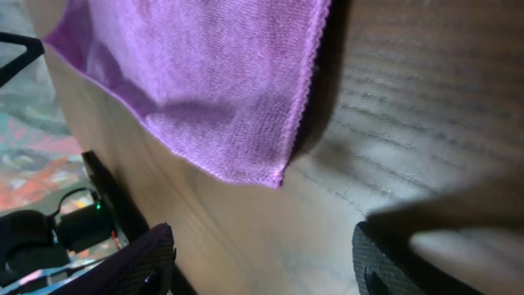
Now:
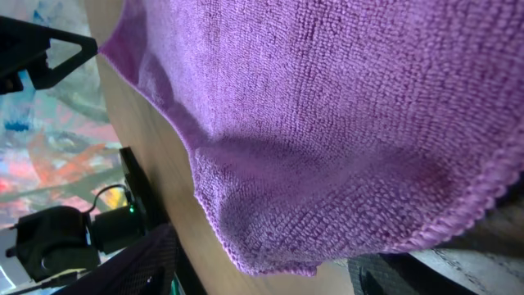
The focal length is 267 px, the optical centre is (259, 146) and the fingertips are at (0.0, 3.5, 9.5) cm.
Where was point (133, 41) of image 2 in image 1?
[79, 32]
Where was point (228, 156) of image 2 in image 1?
[176, 113]
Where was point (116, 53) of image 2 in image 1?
[62, 44]
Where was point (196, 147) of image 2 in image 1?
[145, 115]
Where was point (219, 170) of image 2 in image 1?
[173, 125]
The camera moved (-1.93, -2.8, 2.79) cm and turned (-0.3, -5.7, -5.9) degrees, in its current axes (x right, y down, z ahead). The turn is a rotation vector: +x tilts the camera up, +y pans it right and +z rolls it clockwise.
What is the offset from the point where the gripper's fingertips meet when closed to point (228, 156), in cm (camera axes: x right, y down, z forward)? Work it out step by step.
Same point in image 1: (176, 113)
Lens distortion: small
Corrected for the turn = (176, 113) rotated by (0.3, 5.7, 5.9) degrees = (208, 106)
Shift in y = 106 - 156 = -50 px
Pixels from centre = 106 - 146 = -40 px
Depth = (focal length · move down - pixels from centre · move ahead) / shift = (267 · (-2.8) - (-40) · 2.79) / (-50) = (-747.6 - (-111.6)) / (-50) = -636 / (-50) = 12.7 cm
Right of the camera = (x - centre x) · depth / focal length = (228 - 259) · 12.7 / 267 = -1.5 cm
Down from the camera = (y - centre y) · depth / focal length = (156 - 146) · 12.7 / 267 = 0.5 cm
From the fingertips = (right, down, depth) - fingertips = (-1.5, 0.5, 12.7) - (0.0, 3.5, 9.5) = (-1.5, -3.0, 3.2) cm
Between the fingers? no
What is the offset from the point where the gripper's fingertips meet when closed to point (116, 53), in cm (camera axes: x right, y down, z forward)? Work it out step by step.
Same point in image 1: (62, 44)
Lens distortion: small, but the point shifts too little to triangulate reliably
Depth ≈ 23.9 cm
Right of the camera ≈ -13.0 cm
Down from the camera ≈ -8.4 cm
From the fingertips = (right, down, depth) - fingertips = (-13.0, -8.4, 23.9) - (0.0, 3.5, 9.5) = (-13.0, -11.9, 14.4) cm
Between the fingers? no
